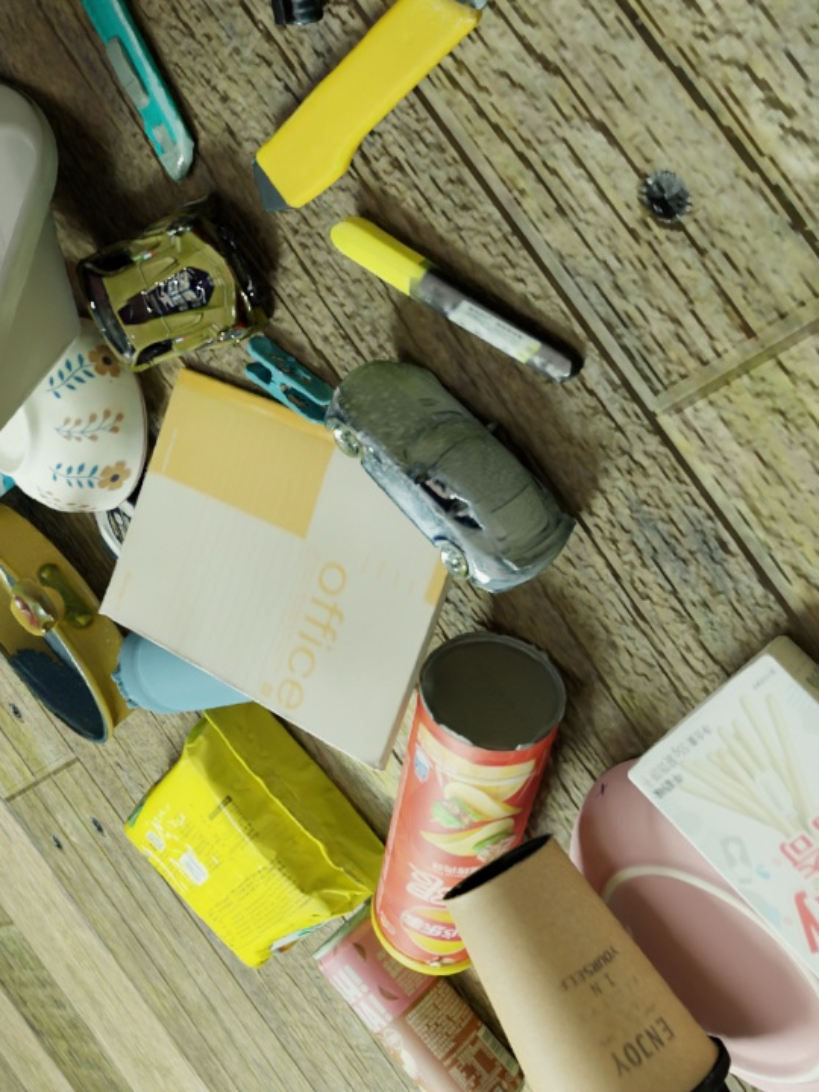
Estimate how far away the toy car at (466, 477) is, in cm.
59.8
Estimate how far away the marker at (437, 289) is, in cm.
57.3
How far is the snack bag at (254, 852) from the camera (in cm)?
94.6
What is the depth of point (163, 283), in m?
0.682
